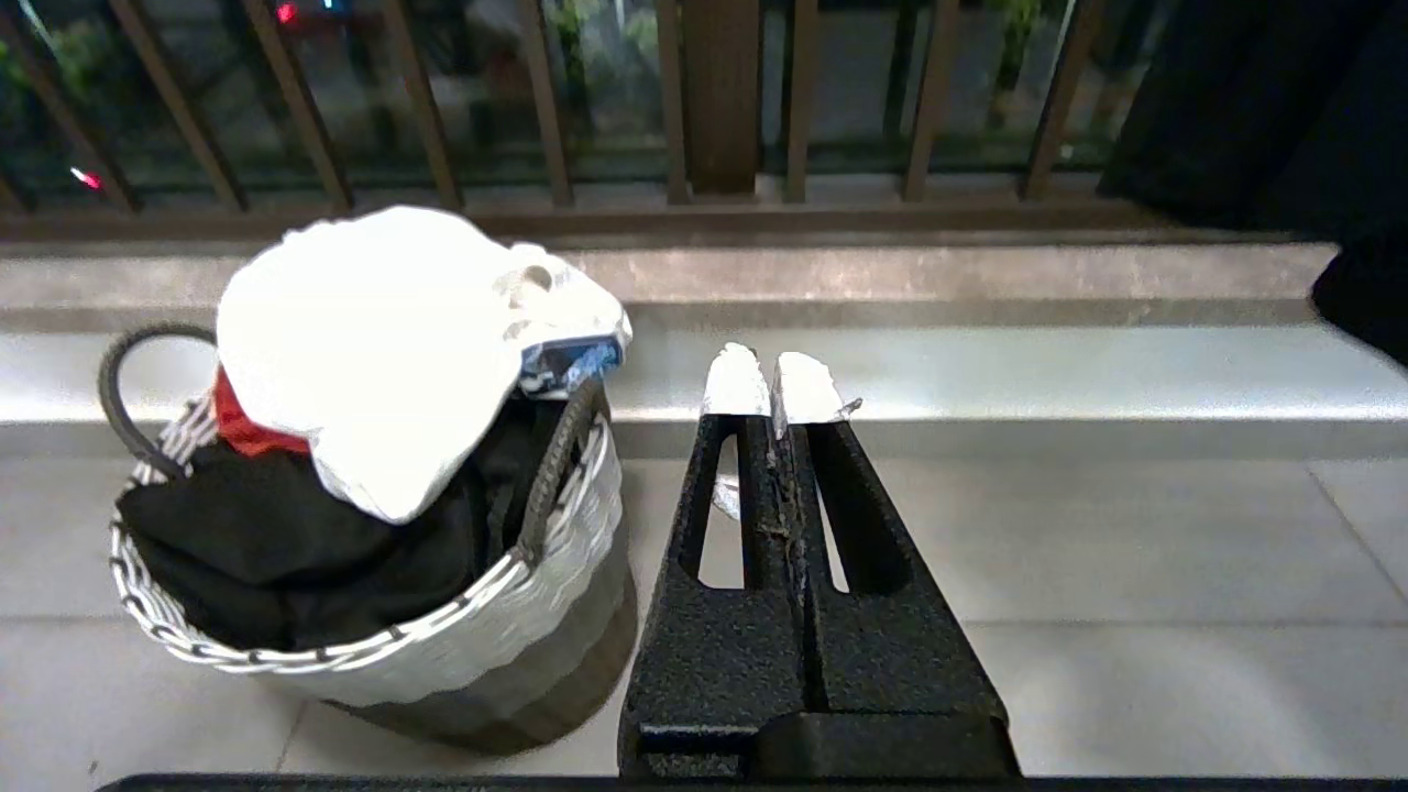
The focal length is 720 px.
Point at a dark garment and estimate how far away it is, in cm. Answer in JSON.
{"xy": [295, 575], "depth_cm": 51.0}
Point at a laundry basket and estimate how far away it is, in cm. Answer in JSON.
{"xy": [486, 674], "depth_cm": 53.9}
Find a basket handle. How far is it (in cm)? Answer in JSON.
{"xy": [144, 449], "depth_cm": 56.6}
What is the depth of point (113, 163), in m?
0.79
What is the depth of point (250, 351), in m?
0.51
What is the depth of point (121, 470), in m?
1.00
